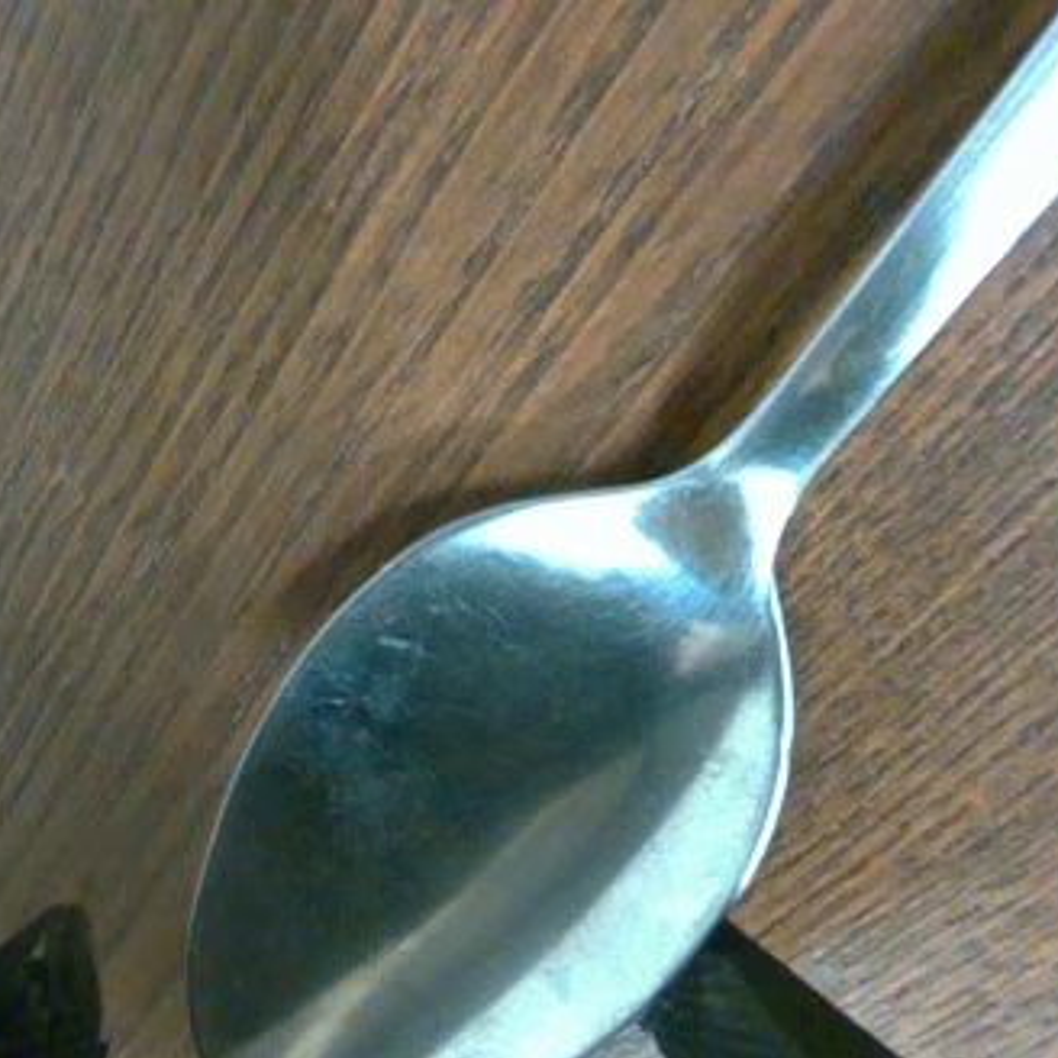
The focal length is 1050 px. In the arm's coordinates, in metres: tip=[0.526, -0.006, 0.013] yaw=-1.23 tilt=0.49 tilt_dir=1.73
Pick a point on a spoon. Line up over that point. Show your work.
Spoon: at (501, 820)
Going straight down, the gripper lands at: (372, 961)
Offset right in the picture ≈ 0.011 m
Offset up in the picture ≈ 0.016 m
Picture right, in the arm's axes = (cos(yaw), sin(yaw)) = (cos(-1.23), sin(-1.23)) = (0.334, -0.942)
Picture up, in the arm's axes = (-sin(yaw), cos(yaw)) = (0.942, 0.334)
Move = offset right × picture right + offset up × picture up = 0.011 × (0.334, -0.942) + 0.016 × (0.942, 0.334) = (0.019, -0.005) m
Goal = tip + move = (0.526, -0.006) + (0.019, -0.005) = (0.545, -0.011) m
Length of the move = √(0.019² + (-0.005)²) = 0.01965 m
Lined up already (within 0.02 m)? 0.01965 < 0.02, so yes
